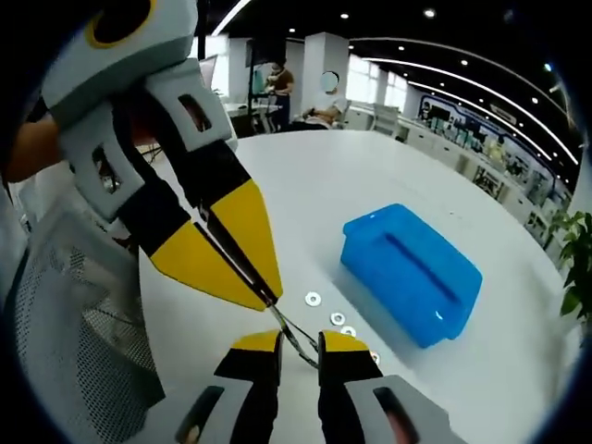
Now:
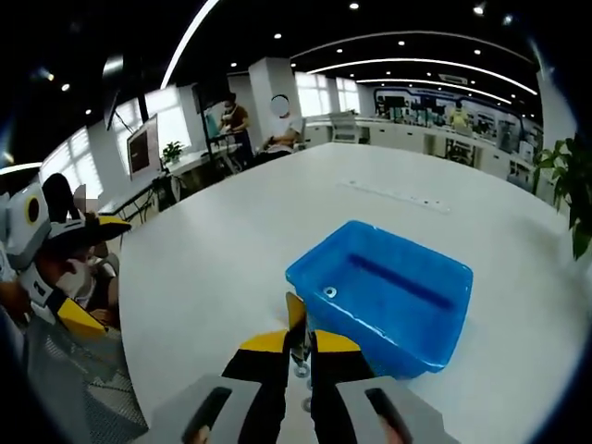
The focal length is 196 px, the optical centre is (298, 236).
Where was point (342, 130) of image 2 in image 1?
[382, 123]
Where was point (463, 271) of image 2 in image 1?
[477, 276]
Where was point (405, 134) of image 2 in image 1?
[442, 147]
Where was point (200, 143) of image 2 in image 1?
[238, 97]
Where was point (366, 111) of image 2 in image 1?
[409, 112]
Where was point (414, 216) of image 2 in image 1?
[440, 222]
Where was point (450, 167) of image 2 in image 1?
[477, 193]
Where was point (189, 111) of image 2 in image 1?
[236, 63]
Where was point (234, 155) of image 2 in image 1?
[271, 116]
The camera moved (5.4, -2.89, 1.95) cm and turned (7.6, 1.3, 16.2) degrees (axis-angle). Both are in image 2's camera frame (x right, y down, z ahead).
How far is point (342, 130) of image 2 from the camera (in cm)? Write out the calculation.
In image 1: (382, 123)
Lens distortion: too large to triangulate
Depth: about 246.8 cm
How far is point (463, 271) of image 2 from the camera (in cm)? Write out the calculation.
In image 1: (477, 276)
Lens distortion: too large to triangulate
Depth: about 14.6 cm
